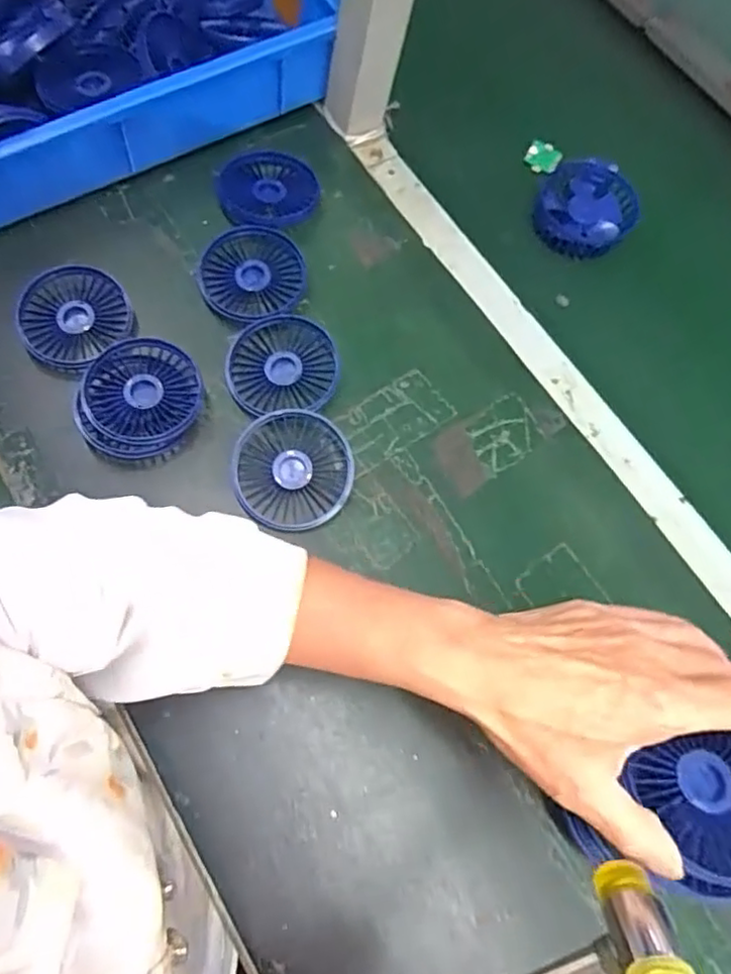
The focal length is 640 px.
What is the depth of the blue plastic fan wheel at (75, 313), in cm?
51.9
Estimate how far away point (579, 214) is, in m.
0.58
